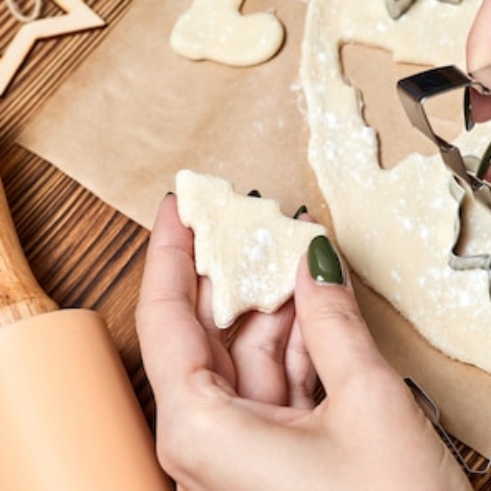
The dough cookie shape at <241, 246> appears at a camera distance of 22 inches.
